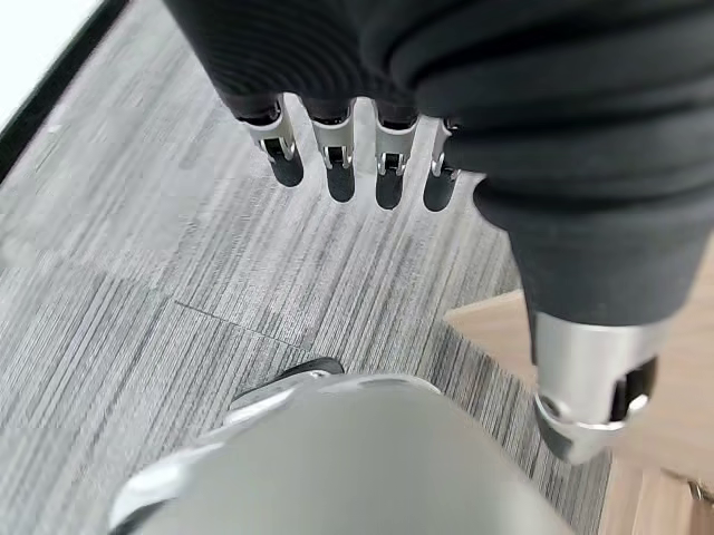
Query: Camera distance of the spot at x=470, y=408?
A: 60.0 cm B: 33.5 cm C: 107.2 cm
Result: A
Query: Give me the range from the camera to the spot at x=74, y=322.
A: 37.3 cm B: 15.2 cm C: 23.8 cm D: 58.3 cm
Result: D
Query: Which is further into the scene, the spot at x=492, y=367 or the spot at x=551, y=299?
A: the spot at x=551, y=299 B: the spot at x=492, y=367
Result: B
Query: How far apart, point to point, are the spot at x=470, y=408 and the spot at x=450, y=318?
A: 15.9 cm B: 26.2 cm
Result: A
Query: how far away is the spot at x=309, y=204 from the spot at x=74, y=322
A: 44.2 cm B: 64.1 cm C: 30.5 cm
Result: A
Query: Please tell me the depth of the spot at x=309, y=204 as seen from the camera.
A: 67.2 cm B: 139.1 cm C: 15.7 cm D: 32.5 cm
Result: A
